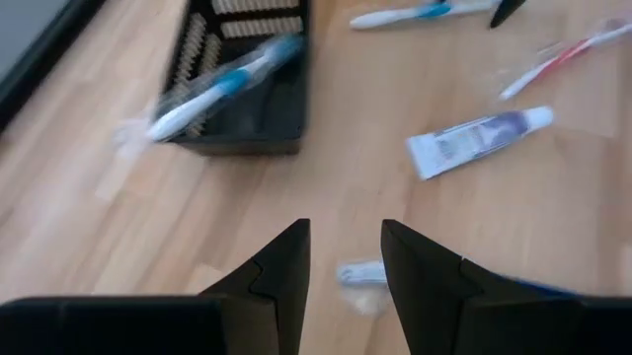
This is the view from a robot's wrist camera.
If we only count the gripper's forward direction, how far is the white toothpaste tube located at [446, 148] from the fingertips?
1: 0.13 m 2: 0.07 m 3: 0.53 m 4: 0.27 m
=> 1: 0.13 m
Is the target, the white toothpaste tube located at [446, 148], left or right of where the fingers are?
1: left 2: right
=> 2: right
